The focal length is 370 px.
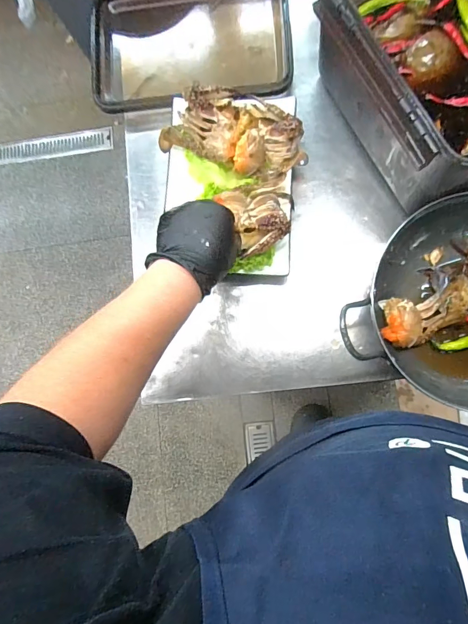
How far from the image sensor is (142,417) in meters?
1.272

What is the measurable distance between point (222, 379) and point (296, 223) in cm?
24.0

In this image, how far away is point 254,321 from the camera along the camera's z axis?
1.670 ft

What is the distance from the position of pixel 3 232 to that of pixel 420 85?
1.507 m

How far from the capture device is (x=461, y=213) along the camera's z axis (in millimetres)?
471

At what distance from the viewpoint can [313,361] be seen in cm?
48.4

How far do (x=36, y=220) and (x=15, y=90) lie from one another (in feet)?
2.217

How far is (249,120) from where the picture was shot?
528mm

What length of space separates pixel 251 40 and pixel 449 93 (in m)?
0.300

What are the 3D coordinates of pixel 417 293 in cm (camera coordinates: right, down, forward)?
(24.3, -2.4, 47.8)

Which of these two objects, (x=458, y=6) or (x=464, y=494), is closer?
(x=464, y=494)

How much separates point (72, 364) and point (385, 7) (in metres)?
0.558

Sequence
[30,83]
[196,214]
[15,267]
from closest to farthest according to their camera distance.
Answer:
1. [196,214]
2. [15,267]
3. [30,83]

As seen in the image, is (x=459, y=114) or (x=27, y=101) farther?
(x=27, y=101)

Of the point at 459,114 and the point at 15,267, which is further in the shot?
the point at 15,267

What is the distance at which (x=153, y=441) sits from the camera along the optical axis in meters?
1.253

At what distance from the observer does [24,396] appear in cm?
28.6

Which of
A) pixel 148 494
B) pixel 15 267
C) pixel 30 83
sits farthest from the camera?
pixel 30 83

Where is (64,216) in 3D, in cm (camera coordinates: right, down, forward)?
(-62.7, -34.7, 146.9)

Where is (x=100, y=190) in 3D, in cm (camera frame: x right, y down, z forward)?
(-49.0, -44.6, 146.4)

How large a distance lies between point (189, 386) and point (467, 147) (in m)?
0.454

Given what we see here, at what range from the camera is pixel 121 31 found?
61.7 centimetres

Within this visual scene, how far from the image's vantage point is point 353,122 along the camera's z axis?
0.520 meters
